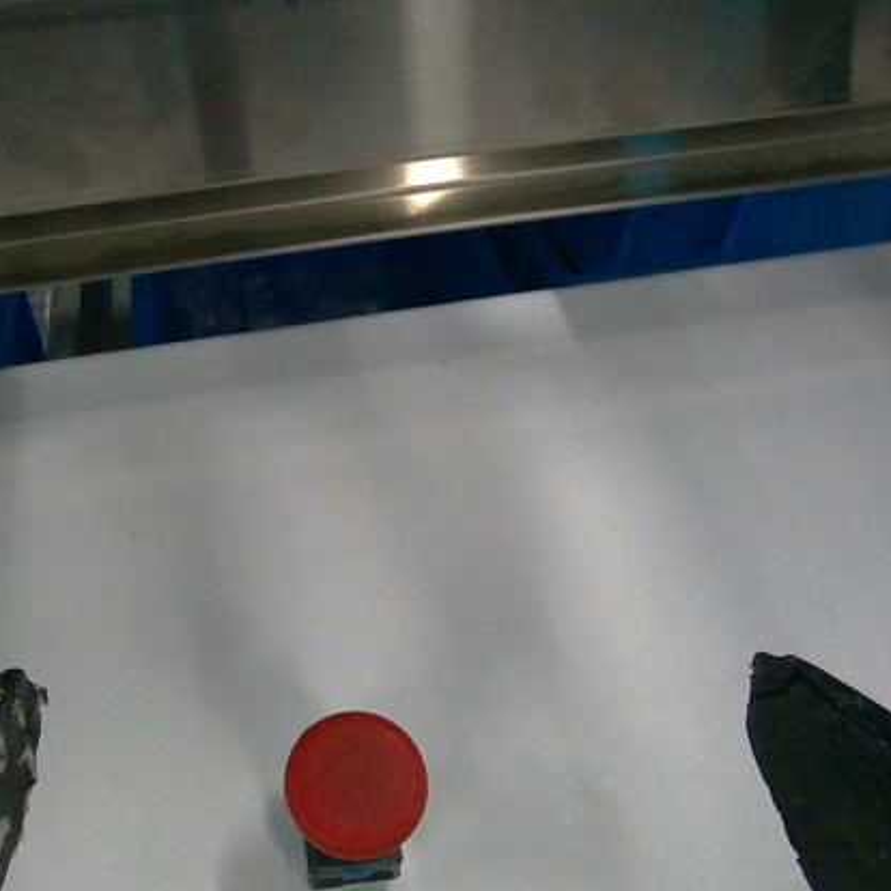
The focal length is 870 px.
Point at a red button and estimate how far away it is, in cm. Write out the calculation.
Pixel: (356, 790)
Edge pixels: (357, 711), (357, 861)
Span in pixels = 861 - 711 = 150 px
True span ≈ 3.8 cm
Depth = focal length * true span / span in pixels = 870 * 3.8 / 150 = 22.0 cm
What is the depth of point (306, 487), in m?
0.371
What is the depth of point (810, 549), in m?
0.348
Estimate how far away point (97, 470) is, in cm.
37.9
